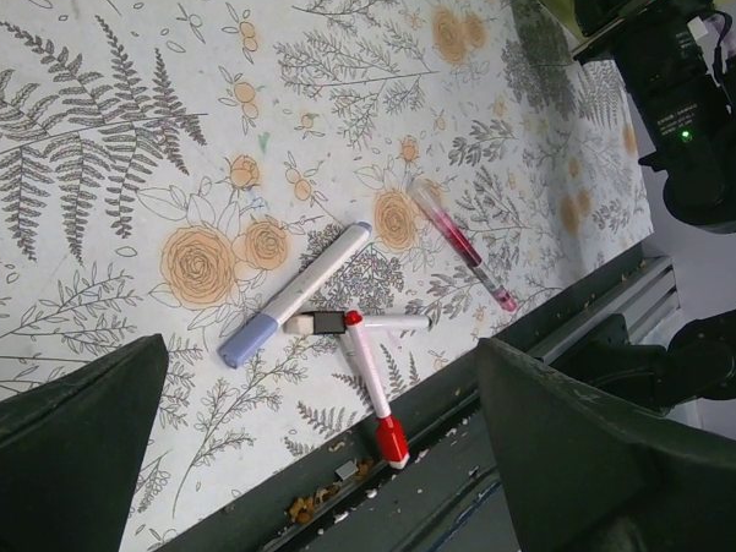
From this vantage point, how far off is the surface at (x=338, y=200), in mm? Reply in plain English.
The distance from the camera to the surface at (x=338, y=200) is 318 mm.

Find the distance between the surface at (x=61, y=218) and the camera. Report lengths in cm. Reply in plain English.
The z-distance from the camera to the surface at (x=61, y=218) is 20.7 cm.

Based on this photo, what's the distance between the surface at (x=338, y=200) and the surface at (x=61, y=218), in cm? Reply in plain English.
The surface at (x=338, y=200) and the surface at (x=61, y=218) sit about 15.7 cm from each other.

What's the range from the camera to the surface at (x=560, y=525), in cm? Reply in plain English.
The distance from the camera to the surface at (x=560, y=525) is 9.9 cm.

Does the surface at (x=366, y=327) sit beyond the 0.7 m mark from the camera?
No

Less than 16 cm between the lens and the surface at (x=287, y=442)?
No

